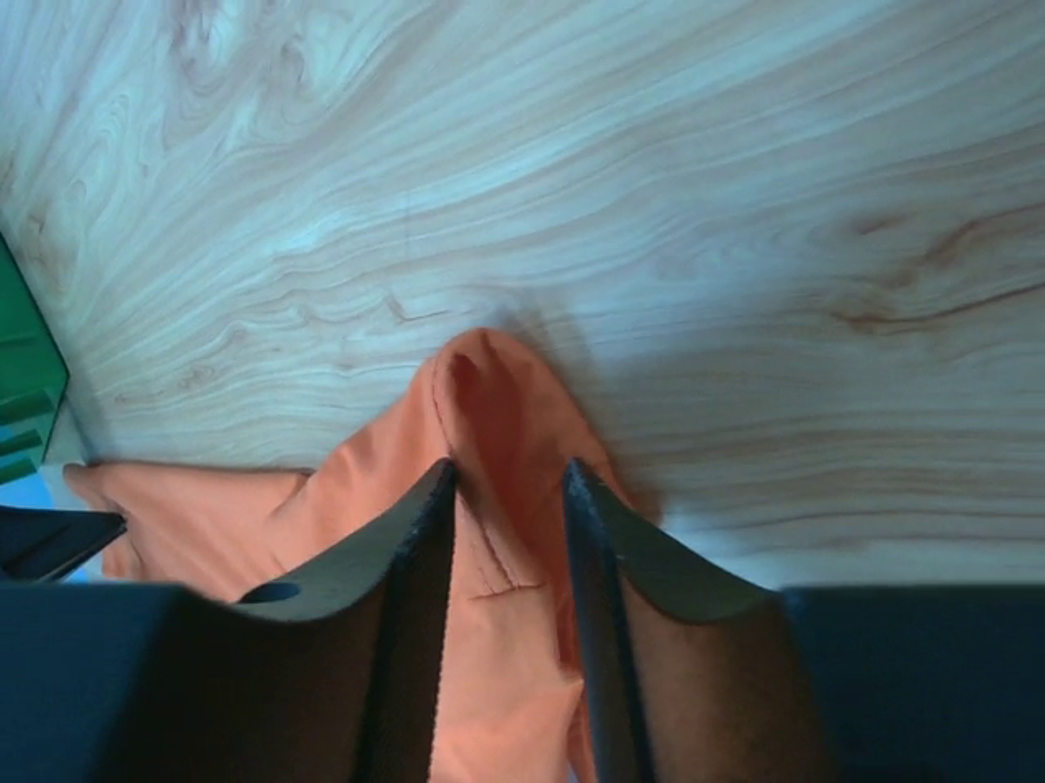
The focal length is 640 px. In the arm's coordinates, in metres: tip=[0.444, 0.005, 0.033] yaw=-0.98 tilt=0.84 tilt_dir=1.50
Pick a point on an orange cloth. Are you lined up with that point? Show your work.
Orange cloth: at (484, 406)
Where the gripper would land if lowered vertically: (522, 468)
Offset right in the picture ≈ -0.009 m
Offset up in the picture ≈ 0.015 m
Picture right, in the arm's axes = (cos(yaw), sin(yaw)) = (cos(-0.98), sin(-0.98)) = (0.557, -0.830)
Picture up, in the arm's axes = (-sin(yaw), cos(yaw)) = (0.830, 0.557)
Move = offset right * picture right + offset up * picture up = -0.009 * (0.557, -0.830) + 0.015 * (0.830, 0.557) = (0.007, 0.016) m
Goal = tip + move = (0.444, 0.005) + (0.007, 0.016) = (0.451, 0.021) m
Length of the move = sqrt(0.007^2 + 0.016^2) = 0.017 m
Lined up (within 0.02 m)? 0.017 < 0.02, so yes
